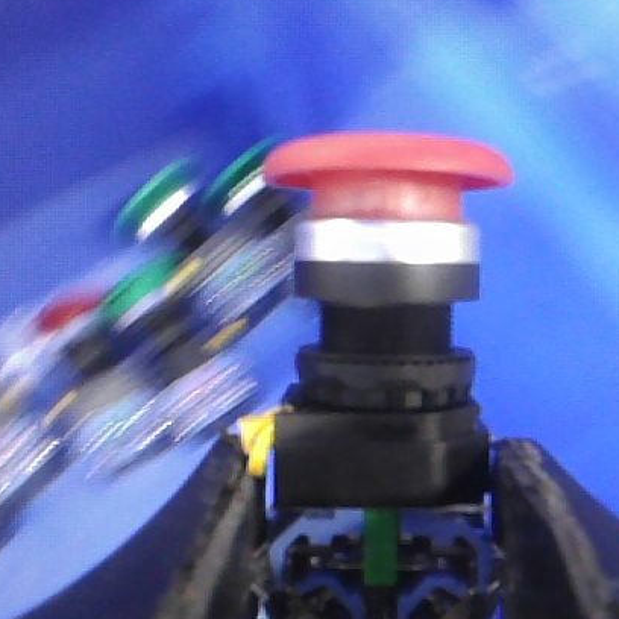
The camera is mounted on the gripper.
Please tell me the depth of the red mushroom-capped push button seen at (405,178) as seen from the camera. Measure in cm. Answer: 10.5
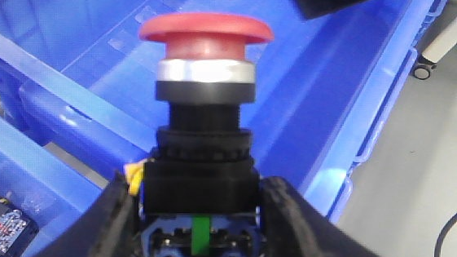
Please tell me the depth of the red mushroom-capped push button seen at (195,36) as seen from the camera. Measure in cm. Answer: 10.8
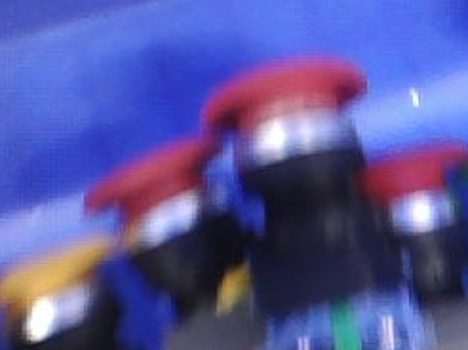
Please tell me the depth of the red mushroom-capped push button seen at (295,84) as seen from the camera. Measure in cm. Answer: 19.1
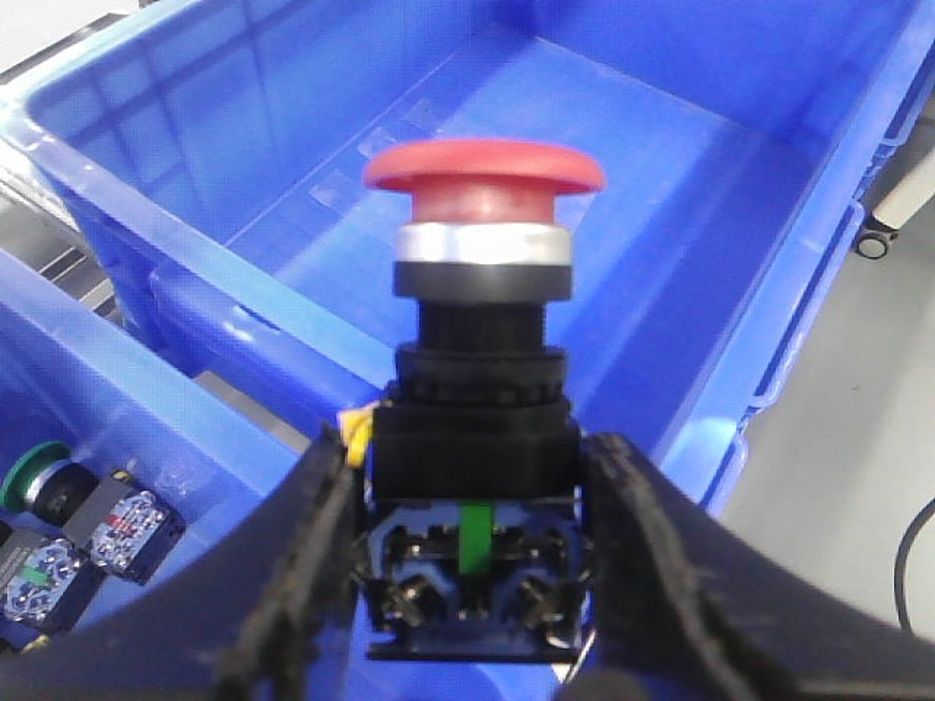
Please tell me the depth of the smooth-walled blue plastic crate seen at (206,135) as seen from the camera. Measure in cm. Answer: 39.5
